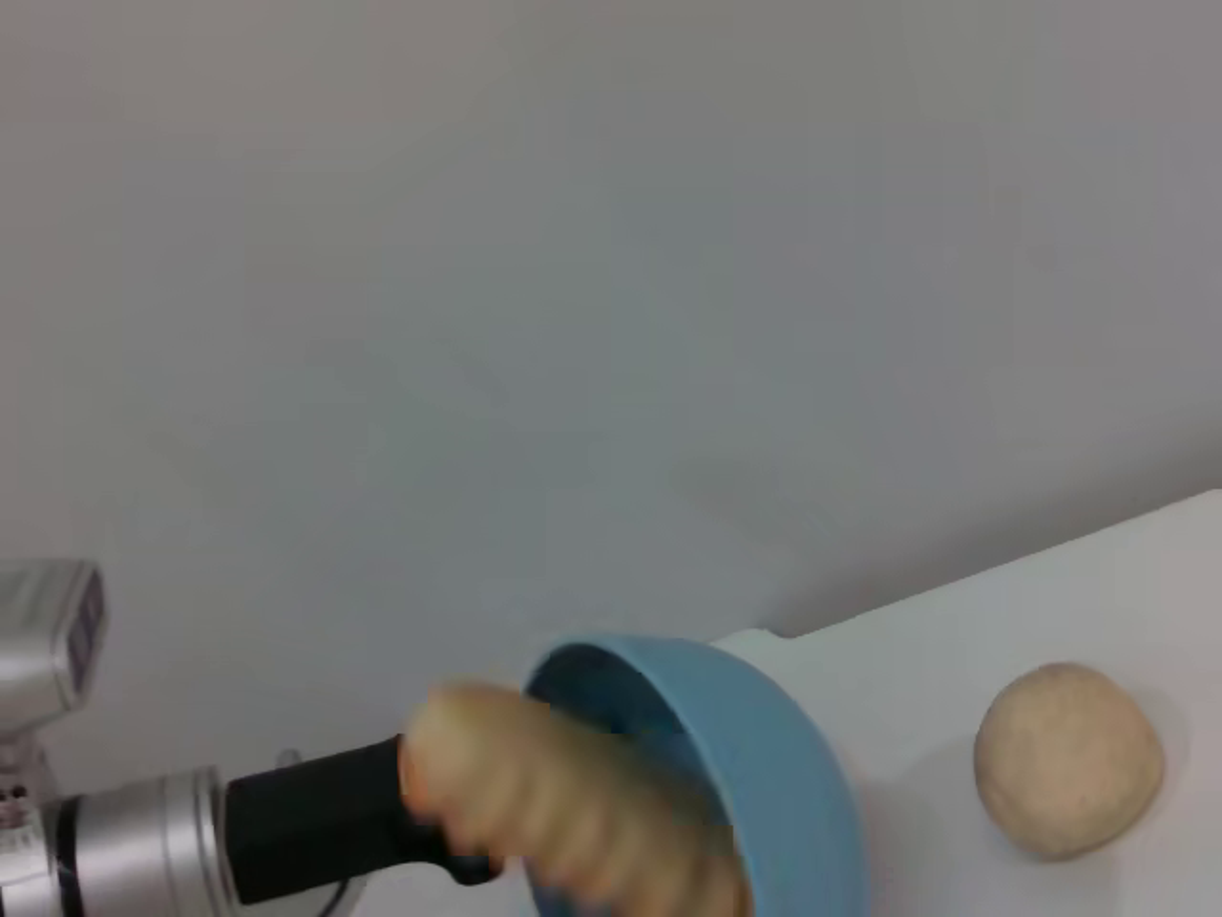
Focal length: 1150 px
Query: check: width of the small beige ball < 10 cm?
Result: Yes
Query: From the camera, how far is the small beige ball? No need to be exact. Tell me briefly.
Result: The depth is 36 cm.
